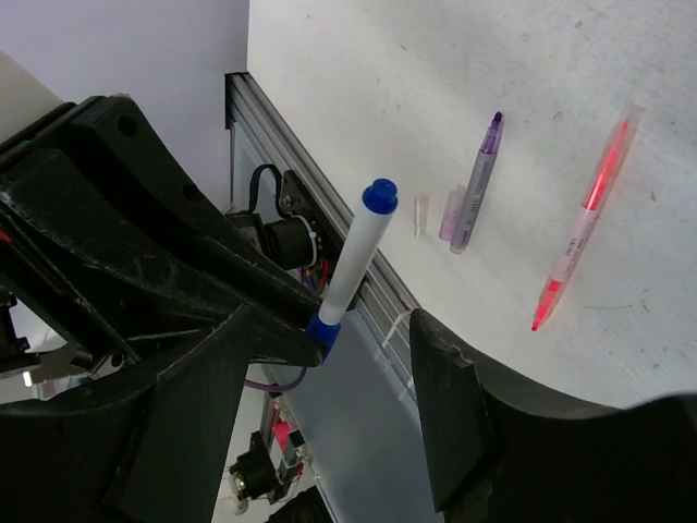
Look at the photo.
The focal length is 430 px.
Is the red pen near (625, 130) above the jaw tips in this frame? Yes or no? yes
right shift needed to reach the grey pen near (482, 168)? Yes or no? yes
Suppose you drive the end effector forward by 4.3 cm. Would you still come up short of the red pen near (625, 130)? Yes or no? yes
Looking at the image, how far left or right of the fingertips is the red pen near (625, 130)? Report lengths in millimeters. right by 140 mm
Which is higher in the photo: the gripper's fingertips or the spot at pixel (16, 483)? the gripper's fingertips
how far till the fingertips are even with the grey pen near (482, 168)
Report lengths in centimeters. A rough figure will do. 15 cm
